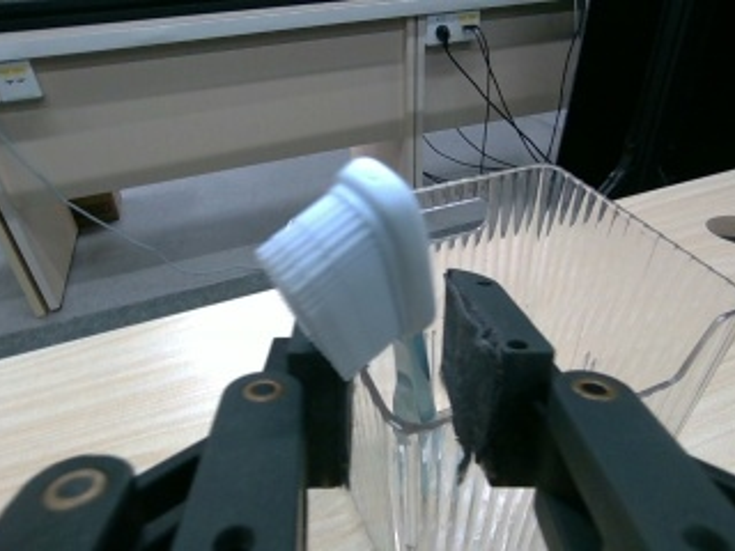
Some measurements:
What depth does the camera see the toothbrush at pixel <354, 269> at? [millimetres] In camera coordinates, the toothbrush at pixel <354, 269> has a depth of 72mm.
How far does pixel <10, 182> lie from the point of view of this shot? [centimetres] The range from the camera to pixel <10, 182> is 127.9cm.
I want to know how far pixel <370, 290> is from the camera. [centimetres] Measured from the camera, pixel <370, 290> is 7.5cm away.
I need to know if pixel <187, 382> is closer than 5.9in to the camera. No.
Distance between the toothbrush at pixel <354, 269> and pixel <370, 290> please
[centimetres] The toothbrush at pixel <354, 269> and pixel <370, 290> are 0.5cm apart.
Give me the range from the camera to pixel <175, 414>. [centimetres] The camera is separated from pixel <175, 414> by 25.4cm.
